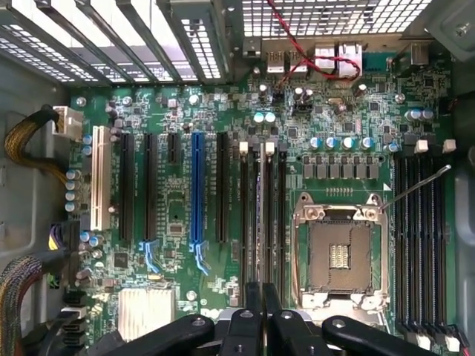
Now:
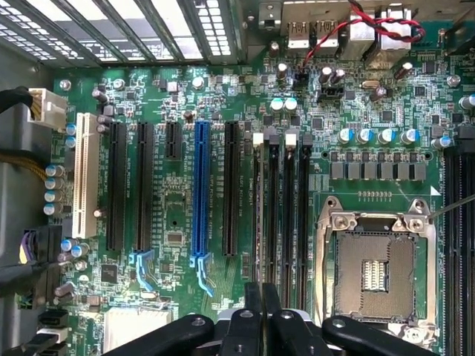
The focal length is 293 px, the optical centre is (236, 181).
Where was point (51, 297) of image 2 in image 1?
[73, 280]
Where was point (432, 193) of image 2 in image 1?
[384, 189]
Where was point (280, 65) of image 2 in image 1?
[261, 86]
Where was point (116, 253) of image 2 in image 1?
[127, 242]
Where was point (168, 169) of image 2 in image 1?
[170, 172]
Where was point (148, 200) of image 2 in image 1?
[153, 198]
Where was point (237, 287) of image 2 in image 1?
[228, 268]
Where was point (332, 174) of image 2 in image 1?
[304, 174]
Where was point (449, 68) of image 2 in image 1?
[396, 88]
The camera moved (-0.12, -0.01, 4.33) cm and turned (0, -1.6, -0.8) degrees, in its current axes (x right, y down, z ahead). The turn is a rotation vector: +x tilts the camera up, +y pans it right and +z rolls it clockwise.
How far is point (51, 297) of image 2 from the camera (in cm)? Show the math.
Same point in image 1: (73, 280)
Lens distortion: small
Corrected for the turn = (73, 280) rotated by (0, 1.6, 0.8) degrees = (82, 276)
Disparity in x = 82 − 51 = 31 px
Pixels from centre = 82 − 236 = -154 px
Depth = (focal length × move right − pixels from centre × move ahead) ÷ disparity = (293 × (-0.12) − (-154) × 4.33) ÷ 31 = (-35.16 − (-666.82)) ÷ 31 = 631.66 ÷ 31 = 20.4 cm
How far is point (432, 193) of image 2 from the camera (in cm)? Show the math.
Same point in image 1: (384, 189)
Lens distortion: small
Corrected for the turn = (384, 189) rotated by (0, 1.6, 0.8) degrees = (394, 191)
Disparity in x = 394 − 432 = -38 px
Pixels from centre = 394 − 236 = 158 px
Depth = (focal length × move right − pixels from centre × move ahead) ÷ disparity = (293 × (-0.12) − 158 × 4.33) ÷ (-38) = (-35.16 − 684.14) ÷ (-38) = -719.3 ÷ (-38) = 18.9 cm
